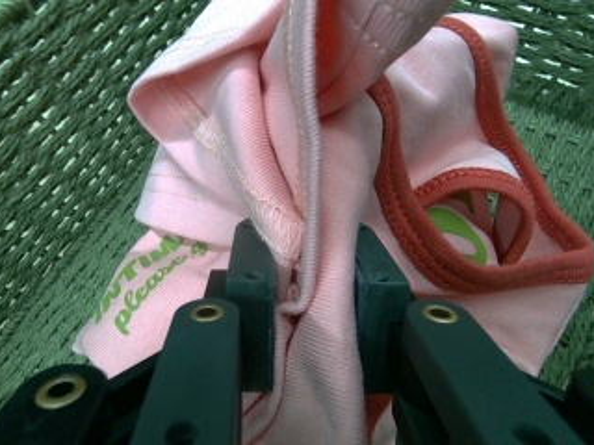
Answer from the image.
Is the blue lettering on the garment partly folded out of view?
The lettering is green, not blue.

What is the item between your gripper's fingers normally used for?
Wearing as clothing.

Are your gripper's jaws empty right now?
No, there's fabric between them.

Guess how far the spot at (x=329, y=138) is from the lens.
Approximately 0.093m.

